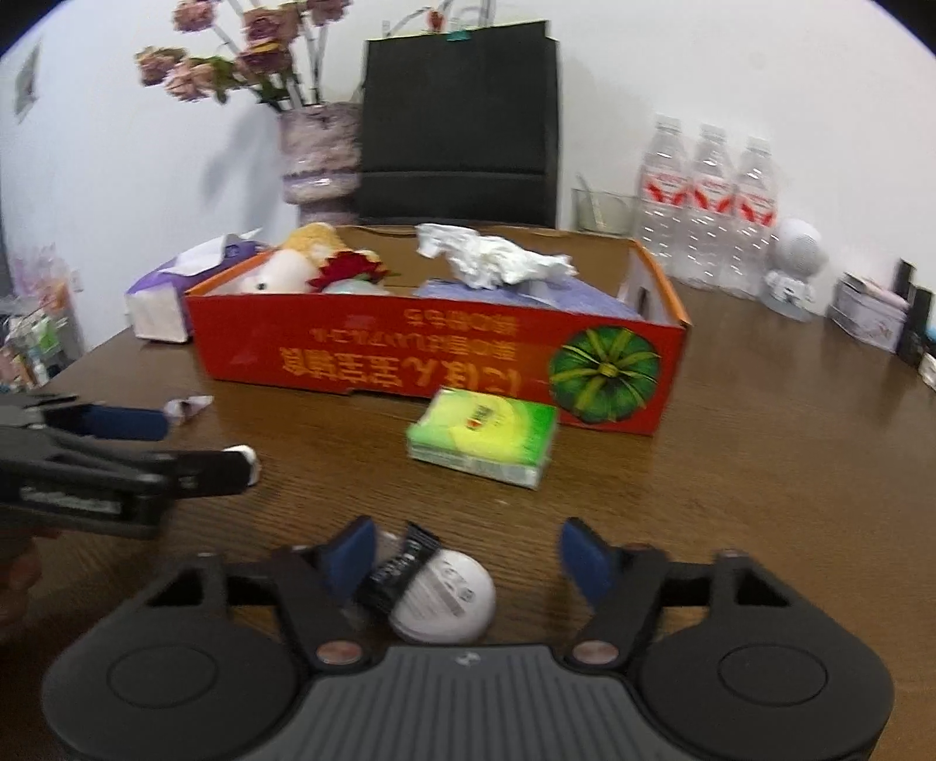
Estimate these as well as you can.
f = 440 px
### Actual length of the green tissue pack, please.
Roughly 6.7 centimetres

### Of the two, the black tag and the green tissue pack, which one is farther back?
The green tissue pack

